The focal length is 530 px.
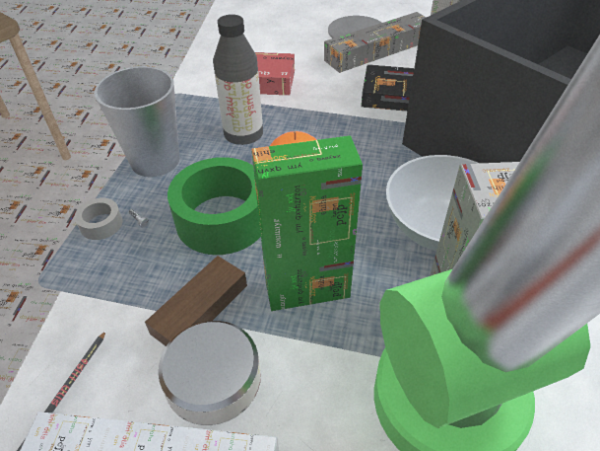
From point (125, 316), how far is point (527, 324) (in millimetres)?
384

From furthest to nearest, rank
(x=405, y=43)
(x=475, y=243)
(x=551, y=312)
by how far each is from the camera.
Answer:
1. (x=405, y=43)
2. (x=475, y=243)
3. (x=551, y=312)

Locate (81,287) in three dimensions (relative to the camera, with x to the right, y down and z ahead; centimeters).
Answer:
(-22.5, 6.4, 54.3)

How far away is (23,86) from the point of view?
6.742 ft

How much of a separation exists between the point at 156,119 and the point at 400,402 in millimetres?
395

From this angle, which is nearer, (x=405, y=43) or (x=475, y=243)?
(x=475, y=243)

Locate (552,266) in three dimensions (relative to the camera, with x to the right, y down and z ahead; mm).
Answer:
(110, 18, 228)

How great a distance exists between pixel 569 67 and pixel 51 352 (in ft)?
2.650

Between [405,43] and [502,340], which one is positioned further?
[405,43]

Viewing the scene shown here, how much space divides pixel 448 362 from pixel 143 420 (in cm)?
27.1

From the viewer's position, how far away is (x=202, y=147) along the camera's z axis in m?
0.696

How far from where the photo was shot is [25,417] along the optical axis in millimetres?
451

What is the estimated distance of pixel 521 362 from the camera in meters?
0.313

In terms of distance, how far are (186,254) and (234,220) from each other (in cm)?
7.5

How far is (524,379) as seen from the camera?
0.334 meters

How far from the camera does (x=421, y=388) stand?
358 mm

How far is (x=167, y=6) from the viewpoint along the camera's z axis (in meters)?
2.509

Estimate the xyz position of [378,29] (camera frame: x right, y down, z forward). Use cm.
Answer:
(12.5, -31.2, 83.8)

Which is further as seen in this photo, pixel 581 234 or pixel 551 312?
pixel 551 312

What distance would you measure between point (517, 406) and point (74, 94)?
6.585 ft

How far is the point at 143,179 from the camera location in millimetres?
655

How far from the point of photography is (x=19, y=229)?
5.045 feet

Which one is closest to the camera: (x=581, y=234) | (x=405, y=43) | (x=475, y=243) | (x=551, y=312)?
(x=581, y=234)
